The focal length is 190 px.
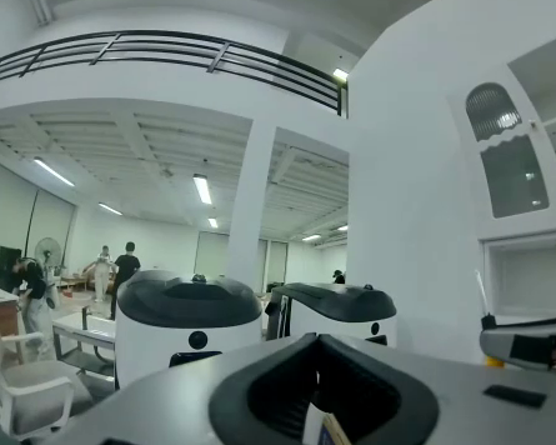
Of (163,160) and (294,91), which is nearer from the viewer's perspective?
(294,91)

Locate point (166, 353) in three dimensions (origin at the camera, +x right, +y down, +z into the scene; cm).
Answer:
(-33.2, 35.5, 44.3)

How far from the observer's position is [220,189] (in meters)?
3.67

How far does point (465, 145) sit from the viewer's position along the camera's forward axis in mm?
471

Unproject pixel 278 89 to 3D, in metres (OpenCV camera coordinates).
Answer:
(-0.053, -1.553, 2.014)

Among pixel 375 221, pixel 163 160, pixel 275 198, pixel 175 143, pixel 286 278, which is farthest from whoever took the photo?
pixel 286 278

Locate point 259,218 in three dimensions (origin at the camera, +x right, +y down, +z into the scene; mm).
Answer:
(-143, -34, 1459)

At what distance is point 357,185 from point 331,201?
81.38 inches

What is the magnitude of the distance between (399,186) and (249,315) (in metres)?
1.18

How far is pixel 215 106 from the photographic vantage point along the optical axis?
1540 mm

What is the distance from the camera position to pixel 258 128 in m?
1.60

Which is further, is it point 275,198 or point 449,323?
point 275,198

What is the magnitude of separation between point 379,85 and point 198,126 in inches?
79.43

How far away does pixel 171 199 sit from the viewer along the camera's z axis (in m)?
4.20

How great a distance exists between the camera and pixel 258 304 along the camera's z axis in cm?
68.8

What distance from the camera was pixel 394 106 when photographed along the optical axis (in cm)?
123.9

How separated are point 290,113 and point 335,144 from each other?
0.53 meters

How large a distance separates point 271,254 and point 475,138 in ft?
16.62

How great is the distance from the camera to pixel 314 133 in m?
1.74

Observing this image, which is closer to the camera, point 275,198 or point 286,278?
point 275,198

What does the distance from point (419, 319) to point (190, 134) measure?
9.527 feet

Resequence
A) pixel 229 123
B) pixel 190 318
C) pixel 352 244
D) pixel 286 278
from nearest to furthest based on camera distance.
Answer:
pixel 190 318
pixel 352 244
pixel 229 123
pixel 286 278

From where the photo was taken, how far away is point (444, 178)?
2.513 ft
